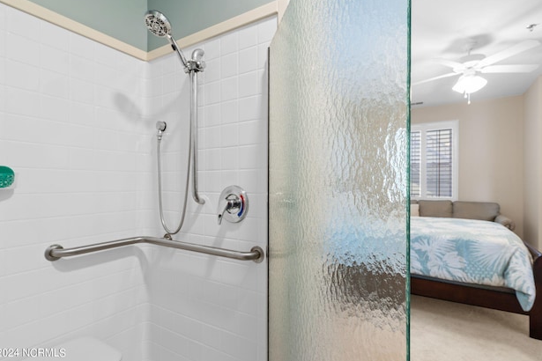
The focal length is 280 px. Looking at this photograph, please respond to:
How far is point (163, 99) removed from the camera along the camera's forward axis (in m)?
1.45

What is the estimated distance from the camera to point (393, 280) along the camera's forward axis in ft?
1.46

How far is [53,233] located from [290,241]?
1.00 meters

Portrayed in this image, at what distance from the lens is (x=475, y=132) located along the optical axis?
4691 mm

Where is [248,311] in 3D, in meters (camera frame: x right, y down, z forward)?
(-0.10, 0.55, 1.18)

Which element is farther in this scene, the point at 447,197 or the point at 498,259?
the point at 447,197

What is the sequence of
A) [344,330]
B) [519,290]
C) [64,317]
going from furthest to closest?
[519,290] > [64,317] > [344,330]

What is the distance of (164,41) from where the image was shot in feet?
4.72

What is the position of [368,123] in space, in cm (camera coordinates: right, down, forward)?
(17, -10, 51)

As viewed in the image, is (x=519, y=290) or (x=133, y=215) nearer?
(x=133, y=215)

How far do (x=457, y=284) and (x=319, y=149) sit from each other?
2.45 metres

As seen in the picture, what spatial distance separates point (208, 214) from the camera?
1.29 meters

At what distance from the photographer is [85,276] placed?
1.26 metres

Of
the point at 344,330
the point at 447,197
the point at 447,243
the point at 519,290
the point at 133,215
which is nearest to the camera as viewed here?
the point at 344,330

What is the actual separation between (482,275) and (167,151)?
2.57 m

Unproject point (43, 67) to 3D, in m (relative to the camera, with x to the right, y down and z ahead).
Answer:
(-0.91, -0.45, 1.13)

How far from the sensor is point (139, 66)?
1485mm

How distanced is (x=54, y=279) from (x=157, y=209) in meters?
0.51

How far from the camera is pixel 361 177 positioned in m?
0.52

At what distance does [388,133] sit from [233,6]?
1.08m

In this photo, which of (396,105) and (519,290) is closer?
(396,105)

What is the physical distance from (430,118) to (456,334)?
3.89 meters

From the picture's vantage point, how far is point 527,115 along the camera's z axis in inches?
165
